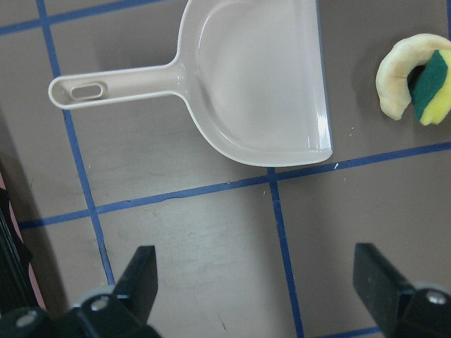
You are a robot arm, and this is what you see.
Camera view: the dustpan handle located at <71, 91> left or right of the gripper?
left
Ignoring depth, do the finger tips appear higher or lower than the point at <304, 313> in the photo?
higher
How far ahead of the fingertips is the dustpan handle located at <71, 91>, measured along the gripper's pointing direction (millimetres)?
about 179 millimetres
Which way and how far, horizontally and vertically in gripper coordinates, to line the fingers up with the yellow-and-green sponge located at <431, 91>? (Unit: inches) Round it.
right 8 inches, up 3 inches
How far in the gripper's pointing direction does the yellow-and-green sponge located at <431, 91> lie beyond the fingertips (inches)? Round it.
about 8 inches
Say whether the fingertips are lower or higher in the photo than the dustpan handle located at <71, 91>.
lower
